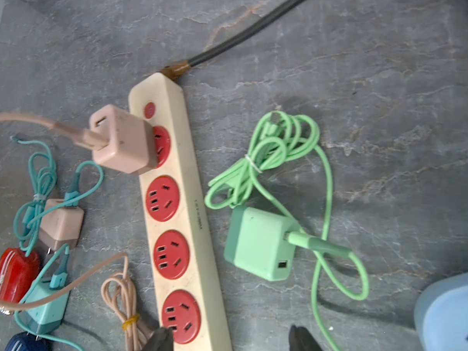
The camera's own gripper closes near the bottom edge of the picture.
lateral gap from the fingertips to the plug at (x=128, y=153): left by 3 inches
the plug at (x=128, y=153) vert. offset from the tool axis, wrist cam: up by 1 inch
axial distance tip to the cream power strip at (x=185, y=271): 4 inches
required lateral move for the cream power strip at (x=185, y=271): left
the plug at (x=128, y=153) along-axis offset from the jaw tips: 5 inches
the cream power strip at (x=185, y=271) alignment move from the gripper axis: left by 1 inch, down by 2 inches
